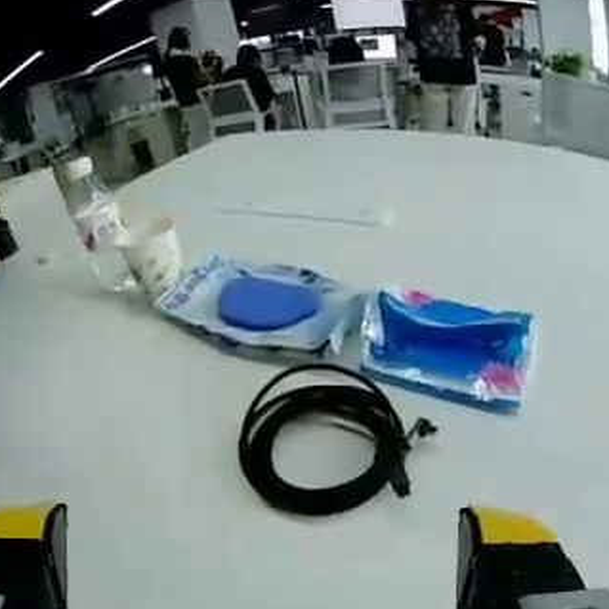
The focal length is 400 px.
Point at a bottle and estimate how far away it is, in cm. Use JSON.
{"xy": [92, 205], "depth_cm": 42.4}
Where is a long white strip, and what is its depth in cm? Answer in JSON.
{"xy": [113, 0], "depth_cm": 363.8}
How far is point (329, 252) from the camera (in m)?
0.462
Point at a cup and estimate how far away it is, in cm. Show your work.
Position in the image: (151, 252)
Opposite edges: (129, 270), (179, 245)
Size in pixels = sqrt((179 - 129)**2 + (270 - 245)**2) = 56 px
Actual size ~ 6.0 cm
Distance from the camera = focal length * actual size / size in pixels = 400 * 6.0 / 56 = 42.9 cm
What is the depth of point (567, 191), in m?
0.496
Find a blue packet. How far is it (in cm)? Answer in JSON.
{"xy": [457, 352], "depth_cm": 28.2}
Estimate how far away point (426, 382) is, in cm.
27.5
